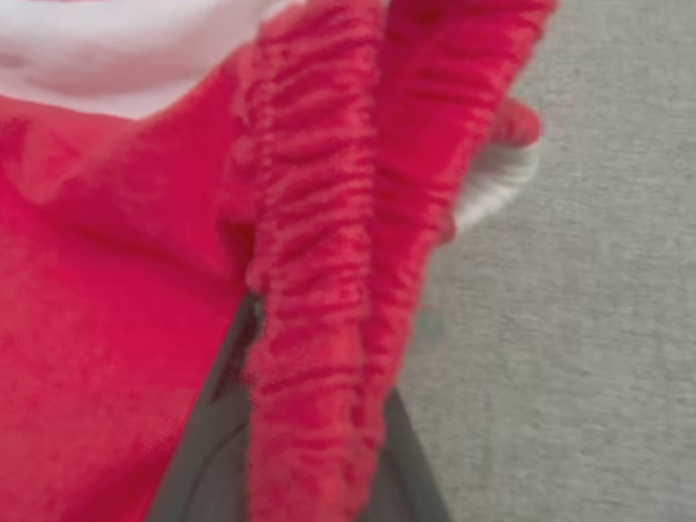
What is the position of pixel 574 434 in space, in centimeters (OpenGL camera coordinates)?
(4.5, -3.5, -13.6)

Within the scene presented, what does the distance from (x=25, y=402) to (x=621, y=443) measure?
0.396ft

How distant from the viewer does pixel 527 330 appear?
147 millimetres

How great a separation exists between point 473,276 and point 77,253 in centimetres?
9.3

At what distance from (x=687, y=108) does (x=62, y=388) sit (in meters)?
0.174

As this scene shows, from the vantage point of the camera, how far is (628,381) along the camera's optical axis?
0.466ft

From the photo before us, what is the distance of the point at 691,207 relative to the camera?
166 millimetres

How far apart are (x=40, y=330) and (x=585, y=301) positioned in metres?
0.122

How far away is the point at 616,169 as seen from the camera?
0.563 feet

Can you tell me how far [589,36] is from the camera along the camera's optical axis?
200 millimetres

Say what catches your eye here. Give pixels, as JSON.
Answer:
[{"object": "gathered elastic waistband", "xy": [339, 150]}]

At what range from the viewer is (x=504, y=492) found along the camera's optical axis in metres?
0.130

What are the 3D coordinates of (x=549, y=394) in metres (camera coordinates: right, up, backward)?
(0.041, -0.027, -0.140)

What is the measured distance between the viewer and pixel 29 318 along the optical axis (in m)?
0.140

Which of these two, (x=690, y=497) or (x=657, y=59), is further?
(x=657, y=59)

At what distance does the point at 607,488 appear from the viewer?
0.131 m

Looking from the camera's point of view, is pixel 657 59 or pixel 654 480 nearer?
pixel 654 480
